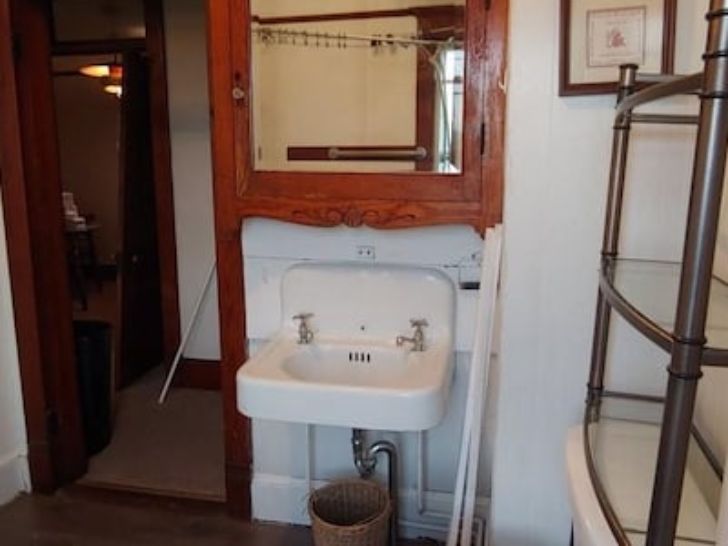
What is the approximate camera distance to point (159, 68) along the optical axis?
3024mm

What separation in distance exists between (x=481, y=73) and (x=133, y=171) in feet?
7.55

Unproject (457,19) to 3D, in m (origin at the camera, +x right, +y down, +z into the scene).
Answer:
(0.27, -0.74, 1.64)

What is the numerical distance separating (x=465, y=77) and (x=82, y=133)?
5.12m

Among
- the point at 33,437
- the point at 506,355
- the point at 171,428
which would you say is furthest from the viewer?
the point at 171,428

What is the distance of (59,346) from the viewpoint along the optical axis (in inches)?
96.0

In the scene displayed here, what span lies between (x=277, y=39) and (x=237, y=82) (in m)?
0.19

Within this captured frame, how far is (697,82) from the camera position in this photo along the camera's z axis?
629 mm

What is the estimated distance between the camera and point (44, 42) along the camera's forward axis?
224cm

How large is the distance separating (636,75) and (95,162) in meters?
5.78

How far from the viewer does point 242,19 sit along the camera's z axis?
5.87 ft

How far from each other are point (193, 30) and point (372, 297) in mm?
1873

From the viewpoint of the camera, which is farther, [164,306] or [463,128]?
[164,306]

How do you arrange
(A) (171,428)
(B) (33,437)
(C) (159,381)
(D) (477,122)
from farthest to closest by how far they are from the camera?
(C) (159,381)
(A) (171,428)
(B) (33,437)
(D) (477,122)

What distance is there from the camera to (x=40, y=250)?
232 centimetres

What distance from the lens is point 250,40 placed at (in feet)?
5.91

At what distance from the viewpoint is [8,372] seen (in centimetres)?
238

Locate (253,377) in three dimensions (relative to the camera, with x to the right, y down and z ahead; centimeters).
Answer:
(-30, 29, 164)

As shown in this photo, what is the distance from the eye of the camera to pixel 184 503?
236cm

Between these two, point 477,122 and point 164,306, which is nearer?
point 477,122

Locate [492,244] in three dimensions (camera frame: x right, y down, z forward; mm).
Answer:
(356, -79, 1570)

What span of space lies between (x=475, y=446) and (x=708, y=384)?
0.79 metres

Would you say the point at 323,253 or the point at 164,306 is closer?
the point at 323,253
